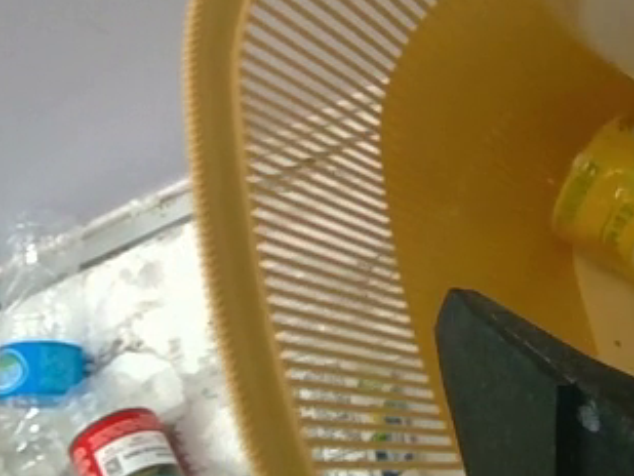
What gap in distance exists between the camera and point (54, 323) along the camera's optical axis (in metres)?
0.65

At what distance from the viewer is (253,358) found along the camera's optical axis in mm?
233

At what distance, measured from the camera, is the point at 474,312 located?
13.5cm

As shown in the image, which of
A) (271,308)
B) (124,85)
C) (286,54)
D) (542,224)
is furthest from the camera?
(124,85)

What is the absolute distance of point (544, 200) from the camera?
43.6 cm

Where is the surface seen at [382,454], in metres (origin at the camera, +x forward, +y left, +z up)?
(0.247, -0.017, -0.058)

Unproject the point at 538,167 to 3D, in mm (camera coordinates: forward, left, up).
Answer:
(420, -100, 33)

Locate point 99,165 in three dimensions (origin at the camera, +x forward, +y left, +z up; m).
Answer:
(0.617, 0.155, 0.052)

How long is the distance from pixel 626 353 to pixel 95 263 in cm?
39.8

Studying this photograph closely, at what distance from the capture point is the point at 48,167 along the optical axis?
603 millimetres

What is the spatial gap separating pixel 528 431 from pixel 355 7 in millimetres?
218

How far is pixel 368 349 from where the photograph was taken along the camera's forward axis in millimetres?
272

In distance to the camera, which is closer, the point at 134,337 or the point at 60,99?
the point at 60,99

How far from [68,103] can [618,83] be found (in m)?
0.32

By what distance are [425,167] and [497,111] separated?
0.166ft

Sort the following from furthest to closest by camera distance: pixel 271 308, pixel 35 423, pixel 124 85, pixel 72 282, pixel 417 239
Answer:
pixel 72 282
pixel 35 423
pixel 124 85
pixel 417 239
pixel 271 308

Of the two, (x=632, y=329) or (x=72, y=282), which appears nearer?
(x=632, y=329)

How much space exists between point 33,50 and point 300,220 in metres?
0.28

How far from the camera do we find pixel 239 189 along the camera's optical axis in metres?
0.25

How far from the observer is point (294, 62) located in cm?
28.7

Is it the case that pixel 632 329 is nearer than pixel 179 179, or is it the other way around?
pixel 632 329

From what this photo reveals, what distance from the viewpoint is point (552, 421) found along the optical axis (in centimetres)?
10.5
